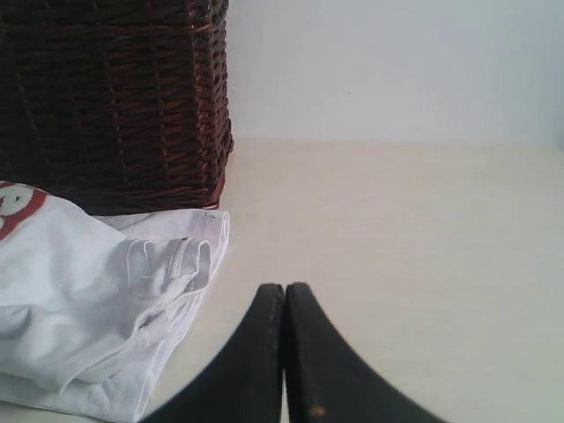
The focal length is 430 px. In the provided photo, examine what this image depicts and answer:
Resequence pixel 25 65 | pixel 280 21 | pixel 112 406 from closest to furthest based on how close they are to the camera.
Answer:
pixel 112 406 → pixel 25 65 → pixel 280 21

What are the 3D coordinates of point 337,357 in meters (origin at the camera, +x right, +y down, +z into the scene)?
(0.010, 0.030, 0.080)

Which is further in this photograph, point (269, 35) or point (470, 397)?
point (269, 35)

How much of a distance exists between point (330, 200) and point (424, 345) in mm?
222

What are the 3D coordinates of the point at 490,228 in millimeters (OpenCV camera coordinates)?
(234, 38, 488)

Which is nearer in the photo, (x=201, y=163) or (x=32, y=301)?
(x=32, y=301)

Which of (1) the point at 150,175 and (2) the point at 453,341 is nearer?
(2) the point at 453,341

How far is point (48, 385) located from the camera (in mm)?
280

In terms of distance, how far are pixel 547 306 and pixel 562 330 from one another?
0.027 meters

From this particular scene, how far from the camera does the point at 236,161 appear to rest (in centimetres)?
61.1

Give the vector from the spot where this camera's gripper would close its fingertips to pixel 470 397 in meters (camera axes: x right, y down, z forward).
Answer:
(0.131, 0.108, 0.186)

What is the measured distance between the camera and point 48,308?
35.4 centimetres

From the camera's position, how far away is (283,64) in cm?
64.3

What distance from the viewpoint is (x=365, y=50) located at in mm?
629

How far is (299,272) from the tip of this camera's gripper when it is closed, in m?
0.293

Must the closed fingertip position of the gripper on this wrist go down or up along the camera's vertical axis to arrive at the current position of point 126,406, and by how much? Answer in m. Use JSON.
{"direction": "down", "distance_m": 0.106}

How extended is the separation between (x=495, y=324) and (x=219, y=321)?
9.02 inches

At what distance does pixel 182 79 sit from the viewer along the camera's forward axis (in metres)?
0.422

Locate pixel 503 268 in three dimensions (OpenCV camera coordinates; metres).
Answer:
(0.219, 0.072, 0.430)

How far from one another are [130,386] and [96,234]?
180 millimetres

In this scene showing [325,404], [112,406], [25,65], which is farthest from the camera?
[25,65]

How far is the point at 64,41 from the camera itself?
1.291 feet

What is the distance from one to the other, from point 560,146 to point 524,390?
518 millimetres

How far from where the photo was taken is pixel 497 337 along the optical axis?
1.163ft

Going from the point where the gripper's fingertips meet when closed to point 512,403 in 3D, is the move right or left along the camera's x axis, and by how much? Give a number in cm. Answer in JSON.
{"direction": "right", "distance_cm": 15.9}

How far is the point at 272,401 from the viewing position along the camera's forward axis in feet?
0.216

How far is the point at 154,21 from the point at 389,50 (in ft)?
1.196
